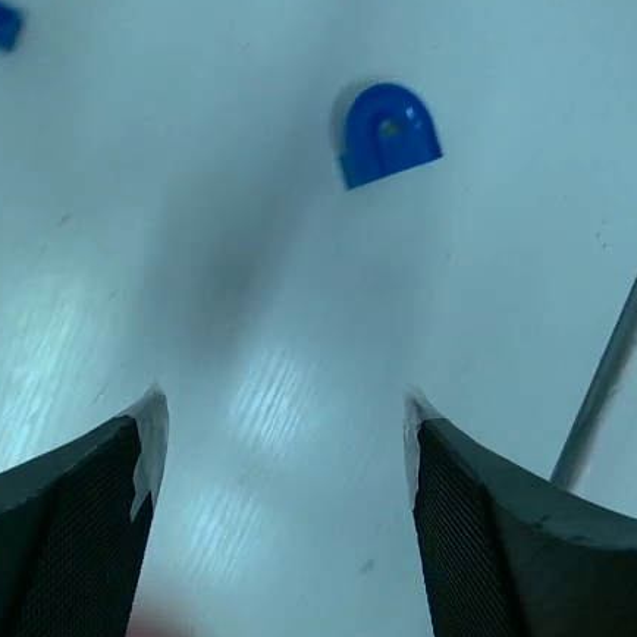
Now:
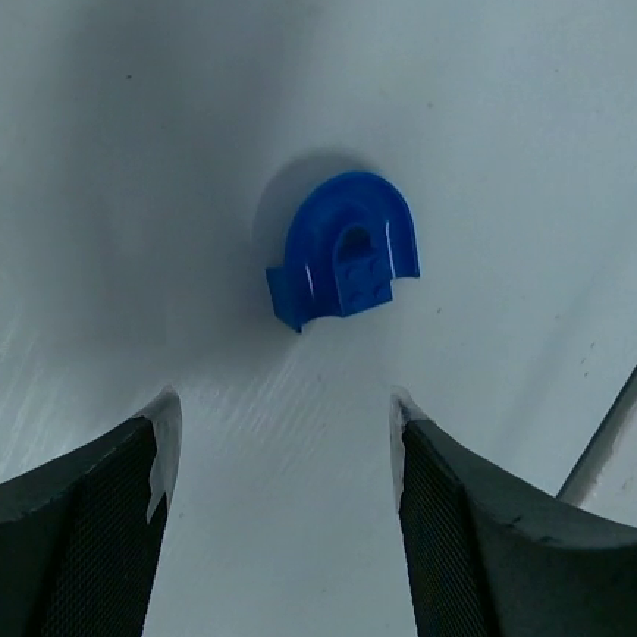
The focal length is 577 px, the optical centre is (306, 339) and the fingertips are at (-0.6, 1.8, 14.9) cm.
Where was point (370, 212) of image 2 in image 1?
[397, 112]
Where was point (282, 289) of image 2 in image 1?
[347, 164]
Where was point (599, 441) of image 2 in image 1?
[631, 307]
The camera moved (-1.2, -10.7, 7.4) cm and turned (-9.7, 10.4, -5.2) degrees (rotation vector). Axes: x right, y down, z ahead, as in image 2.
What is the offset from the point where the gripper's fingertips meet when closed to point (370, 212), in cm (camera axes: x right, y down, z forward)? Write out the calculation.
Same point in image 1: (397, 112)
Lens distortion: small
With the camera's turn undone = (397, 112) rotated by (9.7, -10.4, 5.2) degrees = (321, 0)
Disparity in y = 0 - 212 = -212 px
Pixels from centre = 0 - 339 = -339 px
Depth = (focal length * move down - pixels from centre * move ahead) / disparity = (577 * (-10.7) - (-339) * 7.4) / (-212) = (-6173.9 - (-2508.6)) / (-212) = -3665.3 / (-212) = 17.3 cm
Right of the camera = (x - centre x) * depth / focal length = (370 - 306) * 17.3 / 577 = 1.9 cm
Down from the camera = (y - centre y) * depth / focal length = (212 - 339) * 17.3 / 577 = -3.8 cm
From the fingertips = (right, down, depth) - fingertips = (1.9, -3.8, 17.3) - (-0.6, 1.8, 14.9) = (2.5, -5.6, 2.4) cm
Is that point where the fingertips would close? no
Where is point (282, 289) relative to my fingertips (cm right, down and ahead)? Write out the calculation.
Same point in image 1: (347, 164)
Lens distortion: small
With the camera's turn undone = (347, 164) rotated by (9.7, -10.4, 5.2) degrees = (263, 50)
Disparity in y = 50 - 289 = -239 px
Pixels from centre = 50 - 339 = -289 px
Depth = (focal length * move down - pixels from centre * move ahead) / disparity = (577 * (-10.7) - (-289) * 7.4) / (-239) = (-6173.9 - (-2138.6)) / (-239) = -4035.3 / (-239) = 16.9 cm
Right of the camera = (x - centre x) * depth / focal length = (282 - 306) * 16.9 / 577 = -0.7 cm
Down from the camera = (y - centre y) * depth / focal length = (289 - 339) * 16.9 / 577 = -1.5 cm
From the fingertips = (right, down, depth) - fingertips = (-0.7, -1.5, 16.9) - (-0.6, 1.8, 14.9) = (-0.1, -3.3, 2.0) cm
Is that point where the fingertips would close? no
